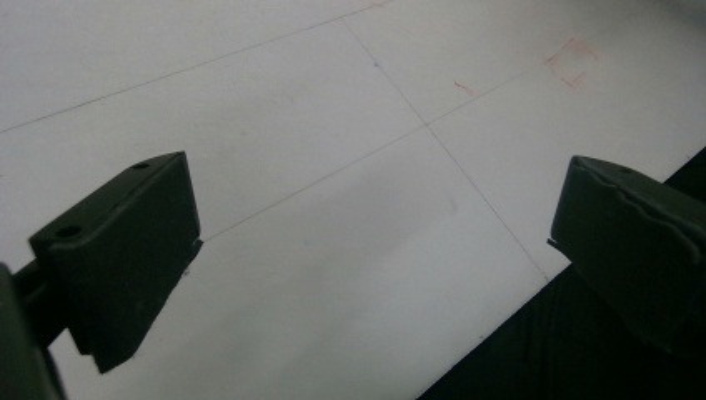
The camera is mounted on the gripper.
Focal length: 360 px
(1) Identify whichever of the point at column 683, row 124 and the point at column 172, row 102 lies farther from the camera.
Solution: point at column 683, row 124
(2) Order the point at column 307, row 104 and the point at column 24, row 215 by distance to the camera: which is closest?
Solution: point at column 24, row 215
(3) How far is the point at column 603, row 274 away from the point at column 478, row 192 in inches? Leave out the unit.
Solution: 5.0
(4) So how far away from us is the point at column 603, row 274 in this picture in inches? Leave out the unit.
Solution: 2.9
(5) Could you estimate how far the point at column 478, row 192 is from the camera in inches? Leave out the unit.
Solution: 7.8
